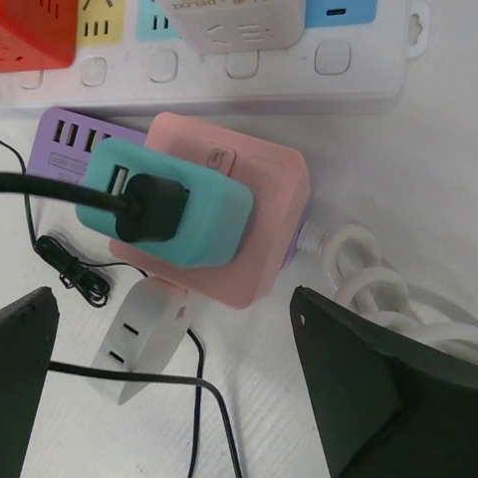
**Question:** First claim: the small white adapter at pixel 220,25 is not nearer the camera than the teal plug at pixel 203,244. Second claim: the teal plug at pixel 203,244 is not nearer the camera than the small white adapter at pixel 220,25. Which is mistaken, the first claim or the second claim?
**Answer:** the second claim

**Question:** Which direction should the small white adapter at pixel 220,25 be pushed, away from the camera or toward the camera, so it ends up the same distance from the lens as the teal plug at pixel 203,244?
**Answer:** toward the camera

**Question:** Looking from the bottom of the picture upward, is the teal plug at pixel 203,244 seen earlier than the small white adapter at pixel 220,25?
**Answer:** yes

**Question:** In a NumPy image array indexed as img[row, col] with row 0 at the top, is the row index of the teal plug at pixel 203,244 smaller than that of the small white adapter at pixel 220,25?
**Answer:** no

